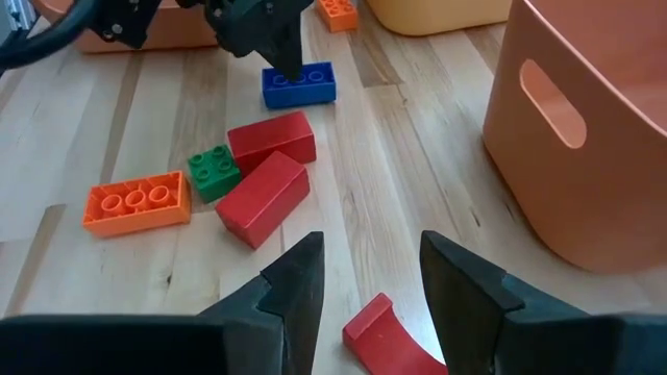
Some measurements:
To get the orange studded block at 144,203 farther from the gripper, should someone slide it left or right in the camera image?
Left.
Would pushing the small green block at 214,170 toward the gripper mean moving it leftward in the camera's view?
No.
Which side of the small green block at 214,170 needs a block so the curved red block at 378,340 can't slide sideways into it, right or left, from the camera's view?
Right.
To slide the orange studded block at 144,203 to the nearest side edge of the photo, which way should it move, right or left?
Left.
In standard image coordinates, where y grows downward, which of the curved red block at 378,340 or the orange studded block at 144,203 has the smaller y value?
The orange studded block.
